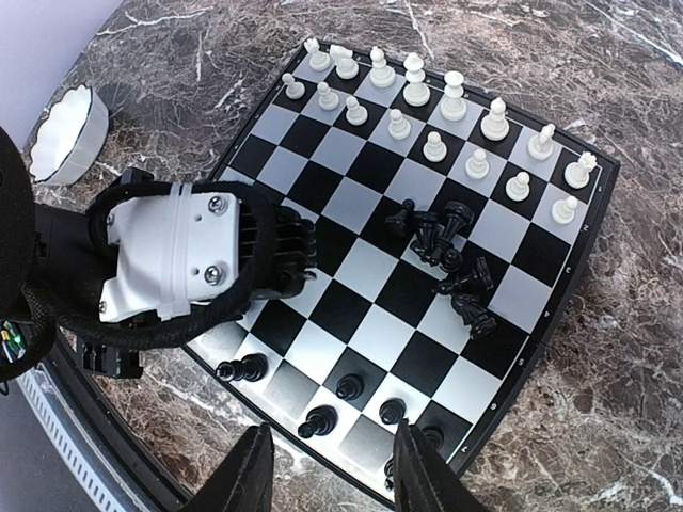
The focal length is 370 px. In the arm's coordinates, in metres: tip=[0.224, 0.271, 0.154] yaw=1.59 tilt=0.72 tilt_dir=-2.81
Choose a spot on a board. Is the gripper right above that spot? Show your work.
Board: pixel (370, 320)
Where the gripper would land: (388, 387)
Gap right in the picture ≈ -0.010 m
Gap up in the picture ≈ 0.042 m
Picture right, in the arm's axes = (cos(yaw), sin(yaw)) = (cos(1.59), sin(1.59)) = (-0.019, 1.000)
Picture up, in the arm's axes = (-sin(yaw), cos(yaw)) = (-1.000, -0.019)
Move = gap right × picture right + gap up × picture up = -0.010 × (-0.019, 1.000) + 0.042 × (-1.000, -0.019) = (-0.042, -0.011) m
Goal = tip + move = (0.224, 0.271) + (-0.042, -0.011) = (0.182, 0.260) m
Length of the move = √((-0.042)² + (-0.011)²) = 0.043 m
Lined up (within 0.02 m)? 0.043 ≥ 0.02, so no
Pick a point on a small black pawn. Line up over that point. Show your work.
Small black pawn: pixel (252, 368)
Where the gripper would land: (388, 387)
Gap right in the picture ≈ -0.088 m
Gap up in the picture ≈ 0.011 m
Picture right, in the arm's axes = (cos(yaw), sin(yaw)) = (cos(1.59), sin(1.59)) = (-0.019, 1.000)
Picture up, in the arm's axes = (-sin(yaw), cos(yaw)) = (-1.000, -0.019)
Move = gap right × picture right + gap up × picture up = -0.088 × (-0.019, 1.000) + 0.011 × (-1.000, -0.019) = (-0.009, -0.088) m
Goal = tip + move = (0.224, 0.271) + (-0.009, -0.088) = (0.215, 0.183) m
Length of the move = √((-0.009)² + (-0.088)²) = 0.088 m
Lined up to begin with (within 0.02 m)? 0.088 ≥ 0.02, so no
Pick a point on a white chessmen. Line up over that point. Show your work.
White chessmen: pixel (494, 125)
Where the gripper would land: (388, 387)
Gap right in the picture ≈ 0.082 m
Gap up in the picture ≈ 0.163 m
Picture right, in the arm's axes = (cos(yaw), sin(yaw)) = (cos(1.59), sin(1.59)) = (-0.019, 1.000)
Picture up, in the arm's axes = (-sin(yaw), cos(yaw)) = (-1.000, -0.019)
Move = gap right × picture right + gap up × picture up = 0.082 × (-0.019, 1.000) + 0.163 × (-1.000, -0.019) = (-0.165, 0.079) m
Goal = tip + move = (0.224, 0.271) + (-0.165, 0.079) = (0.059, 0.350) m
Length of the move = √((-0.165)² + 0.079²) = 0.183 m
Lined up to begin with (within 0.02 m)? 0.183 ≥ 0.02, so no
